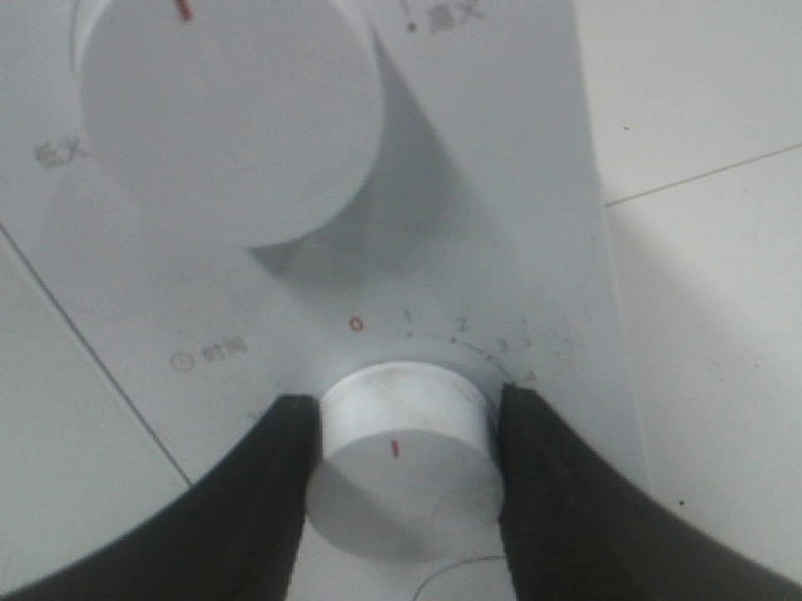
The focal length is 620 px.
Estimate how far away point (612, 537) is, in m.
0.071
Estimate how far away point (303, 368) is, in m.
0.118
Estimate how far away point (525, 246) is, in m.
0.108
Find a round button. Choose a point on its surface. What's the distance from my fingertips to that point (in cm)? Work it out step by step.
Where the fingertips would meet: pixel (402, 438), depth ≈ 12.0 cm
Round button: pixel (234, 113), depth ≈ 7.7 cm
Forward = object depth − fingertip depth = 7.7 − 12.0 = -4.3 cm
Right of the fingertips ≈ -2.1 cm
Down from the fingertips ≈ -5.1 cm
Distance = √(forward² + right² + down²) = √((-4.3)² + (-2.1)² + (-5.1)²) = 7.0 cm
